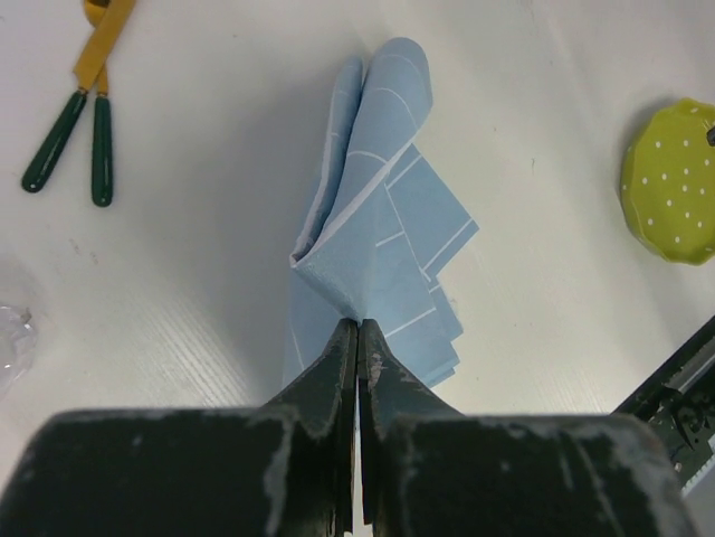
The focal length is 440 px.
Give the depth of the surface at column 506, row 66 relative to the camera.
44.8 centimetres.
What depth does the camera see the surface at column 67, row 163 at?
32.7 centimetres.
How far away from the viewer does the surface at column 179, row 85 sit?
35.0 centimetres.
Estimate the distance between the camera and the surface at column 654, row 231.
51.4 centimetres.
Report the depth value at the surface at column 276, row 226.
37.9 centimetres.
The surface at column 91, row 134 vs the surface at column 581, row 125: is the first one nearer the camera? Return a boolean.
True
